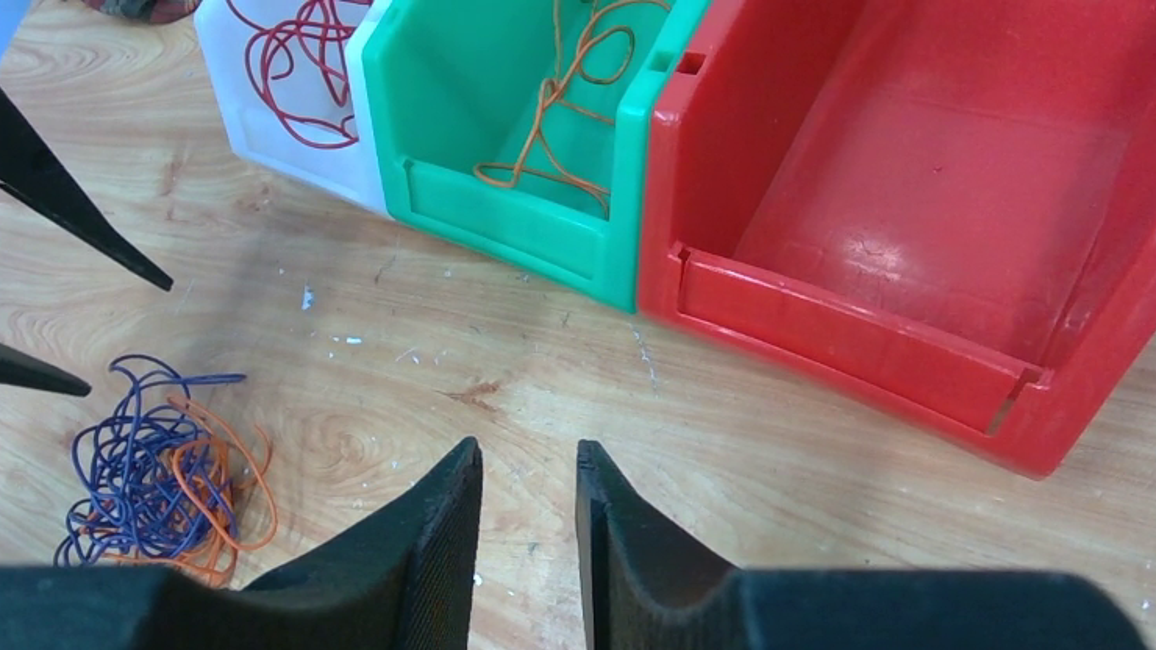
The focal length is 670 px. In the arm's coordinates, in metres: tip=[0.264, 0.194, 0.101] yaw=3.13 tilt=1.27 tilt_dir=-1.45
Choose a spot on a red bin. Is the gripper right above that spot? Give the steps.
Red bin: at (934, 211)
Going straight down, the gripper lands at: (648, 521)
Gap right in the picture ≈ 0.104 m
Gap up in the picture ≈ 0.091 m
Picture right, in the arm's axes = (cos(yaw), sin(yaw)) = (cos(3.13), sin(3.13)) = (-1.000, 0.012)
Picture up, in the arm's axes = (-sin(yaw), cos(yaw)) = (-0.012, -1.000)
Move = gap right × picture right + gap up × picture up = 0.104 × (-1.000, 0.012) + 0.091 × (-0.012, -1.000) = (-0.105, -0.090) m
Target = tip + move = (0.264, 0.194) + (-0.105, -0.090) = (0.159, 0.104) m
Length of the move = √((-0.105)² + (-0.090)²) = 0.138 m
Lined up (within 0.02 m)? 0.138 ≥ 0.02, so no
